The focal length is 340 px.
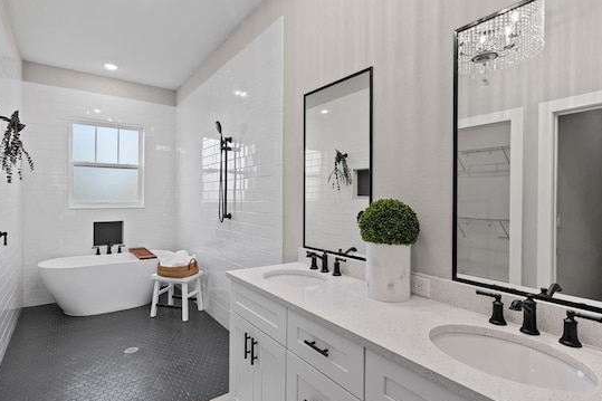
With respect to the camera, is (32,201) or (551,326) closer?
(551,326)

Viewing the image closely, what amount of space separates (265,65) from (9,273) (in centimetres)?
305

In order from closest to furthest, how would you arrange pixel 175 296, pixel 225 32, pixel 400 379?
pixel 400 379
pixel 225 32
pixel 175 296

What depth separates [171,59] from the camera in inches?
156

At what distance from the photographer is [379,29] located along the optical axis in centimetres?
183

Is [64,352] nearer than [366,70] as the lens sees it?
No

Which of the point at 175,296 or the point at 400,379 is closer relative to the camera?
the point at 400,379

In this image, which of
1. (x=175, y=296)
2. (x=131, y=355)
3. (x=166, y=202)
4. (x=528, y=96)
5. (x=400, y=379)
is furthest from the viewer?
(x=166, y=202)

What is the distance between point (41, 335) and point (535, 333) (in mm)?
4000

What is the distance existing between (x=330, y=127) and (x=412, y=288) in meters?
1.10

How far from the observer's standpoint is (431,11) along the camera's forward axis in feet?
5.16

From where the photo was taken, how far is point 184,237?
15.3 feet

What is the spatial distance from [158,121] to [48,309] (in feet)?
9.11

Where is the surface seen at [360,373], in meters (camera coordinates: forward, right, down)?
(1.16, 0.20, 0.59)

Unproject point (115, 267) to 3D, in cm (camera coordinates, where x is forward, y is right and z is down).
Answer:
(386, -213, 77)

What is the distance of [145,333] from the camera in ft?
10.8

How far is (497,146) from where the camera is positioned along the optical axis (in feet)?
4.41

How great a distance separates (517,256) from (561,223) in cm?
19

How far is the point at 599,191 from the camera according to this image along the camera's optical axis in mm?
1088

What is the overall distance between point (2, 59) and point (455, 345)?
3.85 meters

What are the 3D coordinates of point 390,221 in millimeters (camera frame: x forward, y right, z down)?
(1527, 402, 95)

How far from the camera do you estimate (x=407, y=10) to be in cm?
168

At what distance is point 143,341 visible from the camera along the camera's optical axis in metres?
3.13
